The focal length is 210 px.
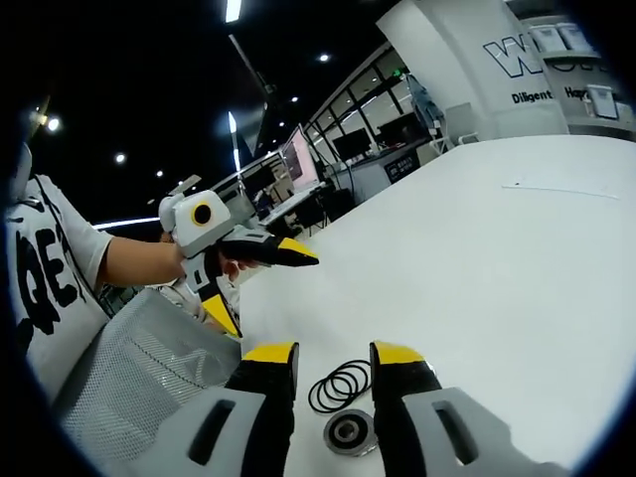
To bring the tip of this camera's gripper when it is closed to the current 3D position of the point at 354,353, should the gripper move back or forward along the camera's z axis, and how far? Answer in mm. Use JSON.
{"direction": "forward", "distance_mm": 75}

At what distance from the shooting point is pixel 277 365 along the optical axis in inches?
3.20

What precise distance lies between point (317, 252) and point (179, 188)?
15.354ft

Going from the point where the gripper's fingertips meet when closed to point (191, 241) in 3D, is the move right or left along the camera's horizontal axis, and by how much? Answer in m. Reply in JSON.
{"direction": "left", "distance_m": 0.164}

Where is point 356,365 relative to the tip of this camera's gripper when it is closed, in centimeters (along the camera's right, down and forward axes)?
(2.6, 5.9, 5.8)

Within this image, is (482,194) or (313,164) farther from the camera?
(313,164)

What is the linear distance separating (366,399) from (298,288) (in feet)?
0.900

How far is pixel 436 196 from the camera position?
1.474ft

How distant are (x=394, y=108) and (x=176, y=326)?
396.3 centimetres

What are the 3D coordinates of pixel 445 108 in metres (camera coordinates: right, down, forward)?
(1.253, -1.422, 1.597)

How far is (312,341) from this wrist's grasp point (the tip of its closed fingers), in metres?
0.139

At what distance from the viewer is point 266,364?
0.082m

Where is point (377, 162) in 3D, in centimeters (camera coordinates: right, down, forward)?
(50.1, -80.4, 191.3)

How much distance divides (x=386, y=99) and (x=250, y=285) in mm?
3827

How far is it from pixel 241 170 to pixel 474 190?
4.941 meters

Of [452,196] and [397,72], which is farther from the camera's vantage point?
[397,72]

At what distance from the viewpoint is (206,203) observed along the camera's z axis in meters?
0.219

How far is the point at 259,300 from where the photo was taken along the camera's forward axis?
0.435 m

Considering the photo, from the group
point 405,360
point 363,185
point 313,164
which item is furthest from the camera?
point 363,185

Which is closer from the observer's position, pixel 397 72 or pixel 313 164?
pixel 313 164

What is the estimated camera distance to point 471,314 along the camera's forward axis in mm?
161

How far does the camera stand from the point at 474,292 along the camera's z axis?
179 mm

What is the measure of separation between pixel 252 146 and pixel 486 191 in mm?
933

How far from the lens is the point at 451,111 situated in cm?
155.2

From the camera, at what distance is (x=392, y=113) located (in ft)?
10.101

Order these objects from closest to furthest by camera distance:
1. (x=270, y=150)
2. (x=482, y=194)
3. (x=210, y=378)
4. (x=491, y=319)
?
(x=491, y=319), (x=210, y=378), (x=482, y=194), (x=270, y=150)

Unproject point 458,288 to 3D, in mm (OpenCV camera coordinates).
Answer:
(149, 50, 199)
